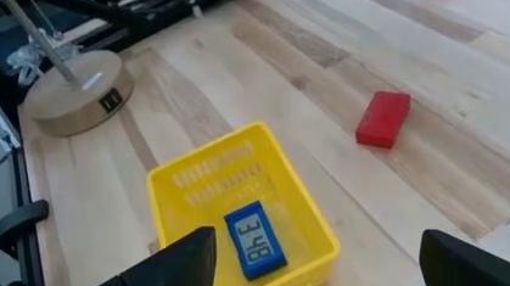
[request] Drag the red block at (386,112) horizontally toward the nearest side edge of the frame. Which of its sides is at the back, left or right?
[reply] left
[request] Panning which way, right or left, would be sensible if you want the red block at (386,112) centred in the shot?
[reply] right
